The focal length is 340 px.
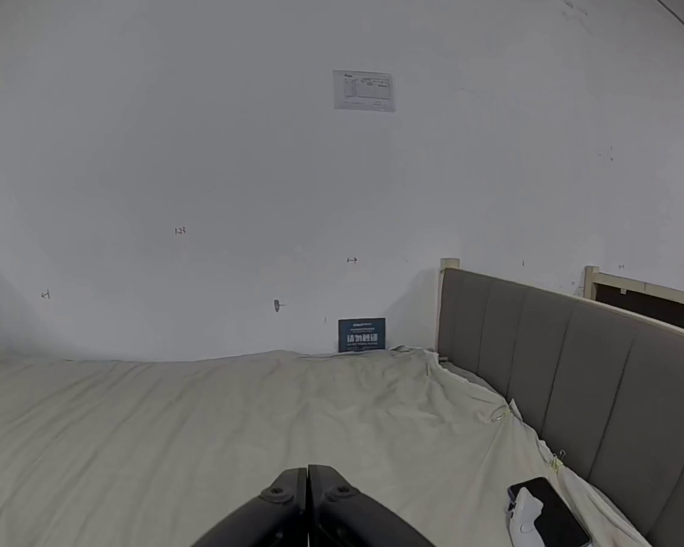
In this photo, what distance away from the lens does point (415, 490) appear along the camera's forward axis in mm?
472

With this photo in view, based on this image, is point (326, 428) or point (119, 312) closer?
point (326, 428)

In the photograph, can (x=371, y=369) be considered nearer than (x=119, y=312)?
Yes

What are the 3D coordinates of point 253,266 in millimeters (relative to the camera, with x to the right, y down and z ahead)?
(-310, -29, 1174)

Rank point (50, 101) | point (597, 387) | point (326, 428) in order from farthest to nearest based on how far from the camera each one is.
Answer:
1. point (50, 101)
2. point (326, 428)
3. point (597, 387)

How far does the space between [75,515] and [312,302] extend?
3.205ft

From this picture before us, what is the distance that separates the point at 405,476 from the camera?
1.669 feet

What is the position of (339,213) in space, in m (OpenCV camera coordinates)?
(-0.006, -0.213, 1.201)

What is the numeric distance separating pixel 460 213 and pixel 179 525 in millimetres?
1283

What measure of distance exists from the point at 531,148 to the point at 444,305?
0.81m

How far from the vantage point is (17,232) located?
3.270 feet

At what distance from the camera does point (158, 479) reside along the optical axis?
18.30 inches

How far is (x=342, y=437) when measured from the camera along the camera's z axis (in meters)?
0.64

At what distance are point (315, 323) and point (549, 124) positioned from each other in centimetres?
134.0

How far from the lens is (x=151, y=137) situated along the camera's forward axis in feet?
3.51

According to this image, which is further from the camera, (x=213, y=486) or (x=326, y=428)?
(x=326, y=428)

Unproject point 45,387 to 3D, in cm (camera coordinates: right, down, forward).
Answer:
(-92.6, 32.4, 75.4)

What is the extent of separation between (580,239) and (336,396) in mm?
1344

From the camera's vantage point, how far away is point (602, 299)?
131.8 cm

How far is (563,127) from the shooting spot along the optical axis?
1292mm

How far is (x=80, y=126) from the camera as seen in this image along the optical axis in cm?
101.1

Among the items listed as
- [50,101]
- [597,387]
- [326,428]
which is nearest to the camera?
[597,387]

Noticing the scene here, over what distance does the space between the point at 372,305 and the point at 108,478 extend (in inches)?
39.36
